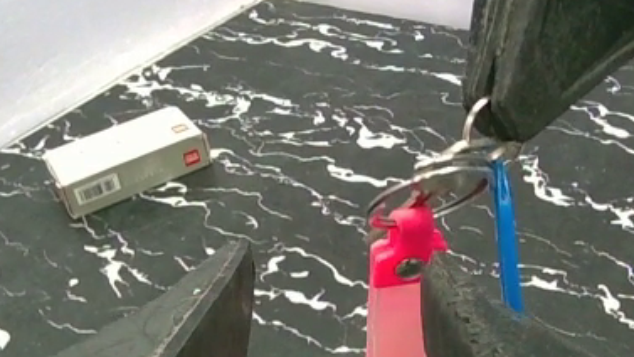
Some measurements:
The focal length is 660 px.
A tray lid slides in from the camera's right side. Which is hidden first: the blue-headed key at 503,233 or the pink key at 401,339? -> The blue-headed key
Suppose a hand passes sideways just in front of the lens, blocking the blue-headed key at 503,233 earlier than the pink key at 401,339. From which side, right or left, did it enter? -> Right
